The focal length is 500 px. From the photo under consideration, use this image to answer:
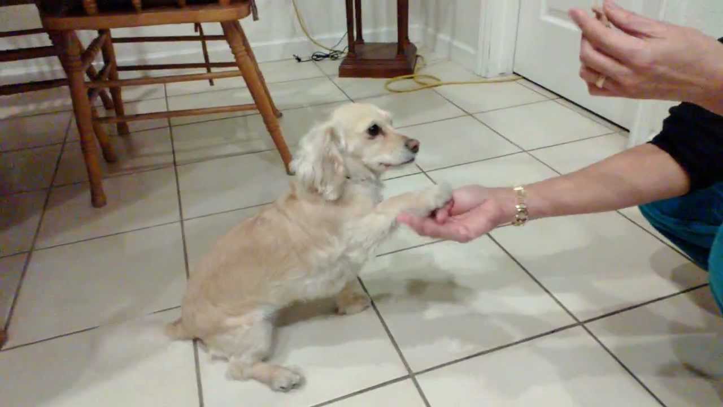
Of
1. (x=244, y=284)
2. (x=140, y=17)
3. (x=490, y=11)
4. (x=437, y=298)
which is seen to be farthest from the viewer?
(x=490, y=11)

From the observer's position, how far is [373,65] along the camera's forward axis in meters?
2.56

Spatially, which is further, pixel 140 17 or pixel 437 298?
pixel 140 17

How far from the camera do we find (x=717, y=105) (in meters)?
0.67

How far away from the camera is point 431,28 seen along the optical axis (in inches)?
117

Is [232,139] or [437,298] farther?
[232,139]

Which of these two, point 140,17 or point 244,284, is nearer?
point 244,284

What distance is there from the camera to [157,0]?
150cm

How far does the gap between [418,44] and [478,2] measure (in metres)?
0.65

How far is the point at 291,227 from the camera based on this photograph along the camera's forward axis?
101 cm

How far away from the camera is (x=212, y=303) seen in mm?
997

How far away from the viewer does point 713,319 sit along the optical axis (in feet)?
3.43

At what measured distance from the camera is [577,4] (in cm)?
198

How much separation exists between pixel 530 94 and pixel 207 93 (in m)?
1.56

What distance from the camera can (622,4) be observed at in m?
1.73

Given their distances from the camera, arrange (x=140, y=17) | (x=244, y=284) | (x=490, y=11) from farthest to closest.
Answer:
(x=490, y=11)
(x=140, y=17)
(x=244, y=284)

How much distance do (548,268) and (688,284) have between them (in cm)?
30

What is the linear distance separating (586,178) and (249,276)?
0.69 metres

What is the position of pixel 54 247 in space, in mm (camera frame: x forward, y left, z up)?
(1459, 896, -129)

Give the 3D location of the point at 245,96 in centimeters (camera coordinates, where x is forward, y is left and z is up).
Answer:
(245, 57, 52)

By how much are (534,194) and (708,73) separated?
0.38 meters

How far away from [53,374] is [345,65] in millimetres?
1964

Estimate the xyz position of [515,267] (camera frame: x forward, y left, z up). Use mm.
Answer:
(1254, -386, -159)
